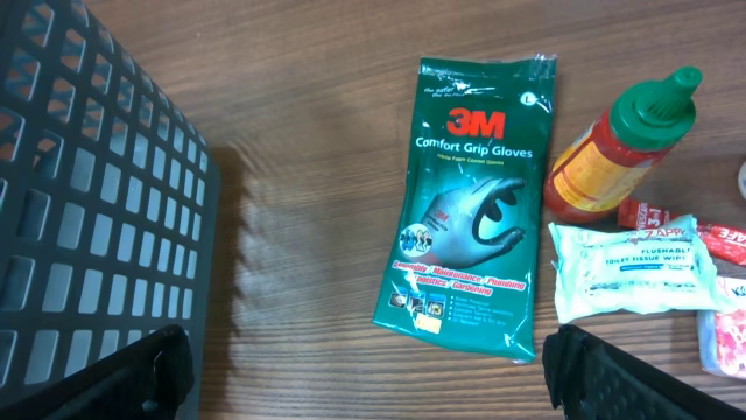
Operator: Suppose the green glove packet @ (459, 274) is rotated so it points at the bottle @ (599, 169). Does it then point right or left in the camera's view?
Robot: right
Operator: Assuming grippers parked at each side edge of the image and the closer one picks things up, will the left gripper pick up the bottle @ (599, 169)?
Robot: no
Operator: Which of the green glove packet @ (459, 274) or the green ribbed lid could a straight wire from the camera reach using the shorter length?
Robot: the green ribbed lid
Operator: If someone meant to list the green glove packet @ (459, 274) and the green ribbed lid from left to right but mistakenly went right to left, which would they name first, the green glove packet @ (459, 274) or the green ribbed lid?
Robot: the green ribbed lid
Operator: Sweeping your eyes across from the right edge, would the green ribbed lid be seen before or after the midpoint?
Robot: before
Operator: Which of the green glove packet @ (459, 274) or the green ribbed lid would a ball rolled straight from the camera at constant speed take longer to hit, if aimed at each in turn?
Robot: the green glove packet
